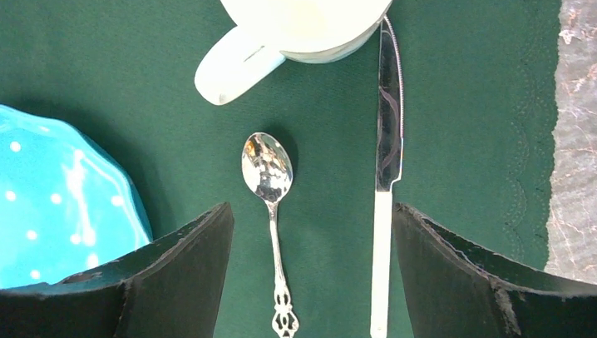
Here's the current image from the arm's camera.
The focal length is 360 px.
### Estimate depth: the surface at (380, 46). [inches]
9.3 in

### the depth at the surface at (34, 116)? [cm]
24.8 cm

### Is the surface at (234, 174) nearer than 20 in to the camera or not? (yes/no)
yes

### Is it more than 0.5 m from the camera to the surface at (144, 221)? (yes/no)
no

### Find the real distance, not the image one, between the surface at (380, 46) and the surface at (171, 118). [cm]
15.4 cm

